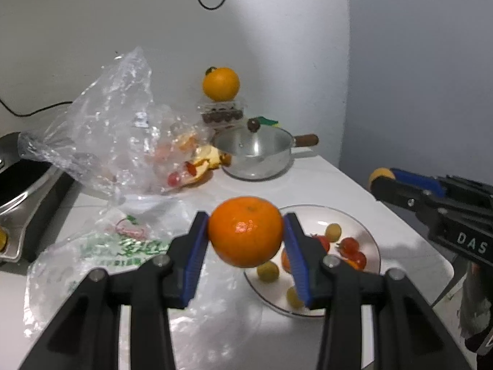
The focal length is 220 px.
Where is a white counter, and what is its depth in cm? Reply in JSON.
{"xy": [336, 183], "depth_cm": 42.8}
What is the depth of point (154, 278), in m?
0.067
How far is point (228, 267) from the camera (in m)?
0.249
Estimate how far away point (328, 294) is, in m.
0.064
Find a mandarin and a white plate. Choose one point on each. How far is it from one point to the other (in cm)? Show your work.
Mandarin: at (245, 230), depth ≈ 10.1 cm
White plate: at (369, 237), depth ≈ 25.6 cm
Difference in the image plane ≈ 18.3 cm
Depth difference = 25.6 - 10.1 = 15.5 cm
Distance = √(difference in the image plane² + depth difference²) = √(18.3² + 15.5²) = 24.0 cm
